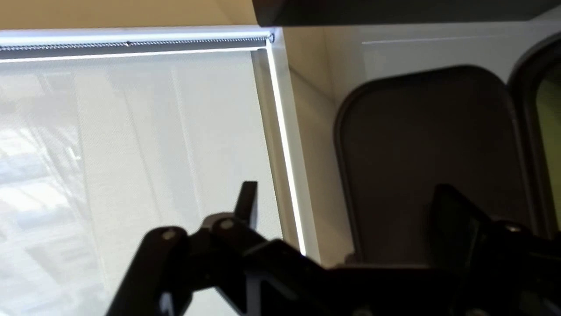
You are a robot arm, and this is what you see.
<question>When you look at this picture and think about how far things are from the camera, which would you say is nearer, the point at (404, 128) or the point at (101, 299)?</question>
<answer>The point at (404, 128)</answer>
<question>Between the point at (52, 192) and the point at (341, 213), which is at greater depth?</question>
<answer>The point at (341, 213)</answer>
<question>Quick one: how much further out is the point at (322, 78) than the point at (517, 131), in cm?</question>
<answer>52.9 cm</answer>
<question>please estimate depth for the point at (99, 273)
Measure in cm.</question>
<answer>65.0 cm</answer>
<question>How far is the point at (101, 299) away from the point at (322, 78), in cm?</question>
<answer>65.6 cm</answer>
